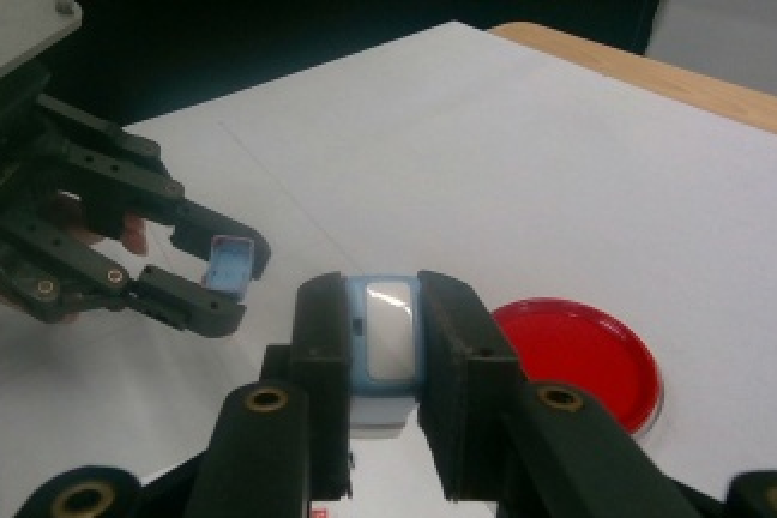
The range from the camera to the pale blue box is 92mm.
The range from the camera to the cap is 203mm.
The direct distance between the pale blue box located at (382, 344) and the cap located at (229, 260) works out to 124mm.
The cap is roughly 16mm across.
